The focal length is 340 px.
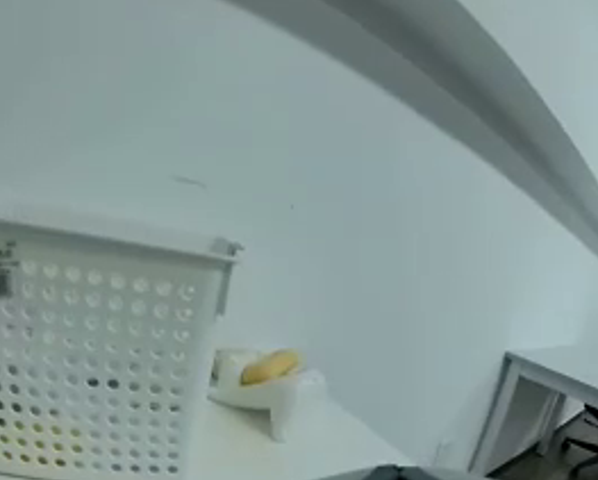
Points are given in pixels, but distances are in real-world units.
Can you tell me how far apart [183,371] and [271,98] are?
0.458 m

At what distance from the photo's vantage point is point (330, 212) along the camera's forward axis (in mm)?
648

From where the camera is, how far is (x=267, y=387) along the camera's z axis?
15.31 inches

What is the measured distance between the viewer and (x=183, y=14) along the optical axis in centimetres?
48.8

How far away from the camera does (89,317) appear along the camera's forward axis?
231mm

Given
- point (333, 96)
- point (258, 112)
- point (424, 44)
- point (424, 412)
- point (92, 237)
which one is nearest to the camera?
point (92, 237)

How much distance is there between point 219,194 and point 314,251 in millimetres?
198

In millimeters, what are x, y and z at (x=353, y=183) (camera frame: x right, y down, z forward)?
(102, -112, 666)

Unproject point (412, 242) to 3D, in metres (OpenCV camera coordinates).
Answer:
(0.257, 0.001, 0.760)

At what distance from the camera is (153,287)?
9.38 inches

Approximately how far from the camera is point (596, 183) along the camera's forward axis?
989mm

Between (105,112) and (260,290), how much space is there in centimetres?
35.3

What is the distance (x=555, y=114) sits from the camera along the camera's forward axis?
0.741 metres

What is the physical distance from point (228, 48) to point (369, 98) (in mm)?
279

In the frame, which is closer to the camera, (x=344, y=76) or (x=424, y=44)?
(x=344, y=76)

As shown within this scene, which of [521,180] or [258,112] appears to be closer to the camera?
[258,112]

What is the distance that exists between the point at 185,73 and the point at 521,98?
2.488ft

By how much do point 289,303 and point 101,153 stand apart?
0.379 metres

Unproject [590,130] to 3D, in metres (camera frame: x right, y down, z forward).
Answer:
(0.941, -0.420, 0.885)

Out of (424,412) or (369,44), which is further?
(424,412)

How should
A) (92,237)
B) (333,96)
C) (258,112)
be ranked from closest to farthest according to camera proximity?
(92,237) → (258,112) → (333,96)

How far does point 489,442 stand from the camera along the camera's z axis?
1.062 metres

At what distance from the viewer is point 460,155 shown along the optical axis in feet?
2.648
